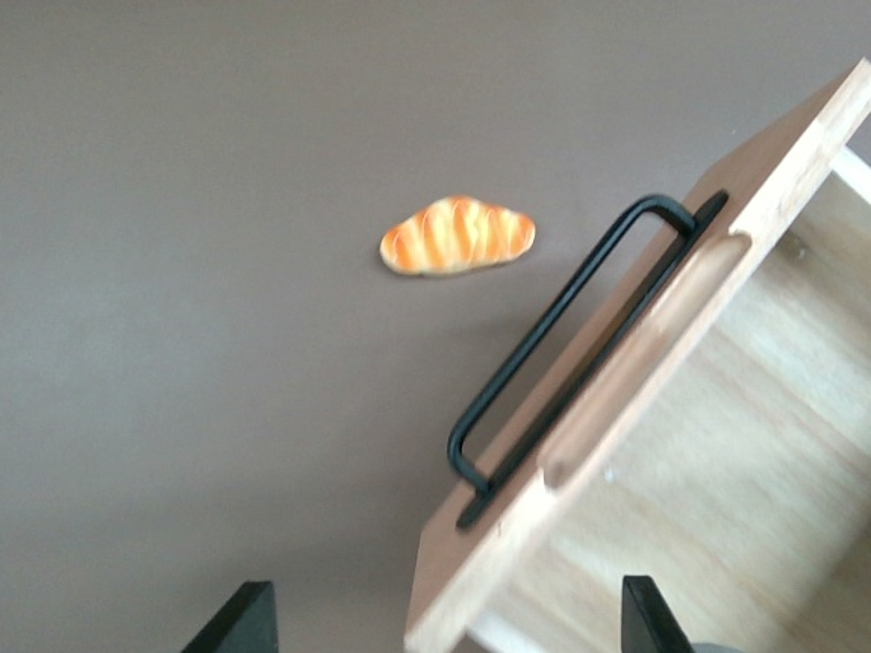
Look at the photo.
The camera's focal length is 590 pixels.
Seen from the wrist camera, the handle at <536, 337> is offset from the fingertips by 4 centimetres right.
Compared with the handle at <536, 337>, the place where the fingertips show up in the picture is lower.
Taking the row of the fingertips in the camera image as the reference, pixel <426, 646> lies below it.
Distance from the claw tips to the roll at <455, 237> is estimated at 37 centimetres.
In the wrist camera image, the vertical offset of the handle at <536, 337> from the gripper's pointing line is 5 centimetres up.
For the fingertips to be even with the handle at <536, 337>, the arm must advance 13 centimetres.
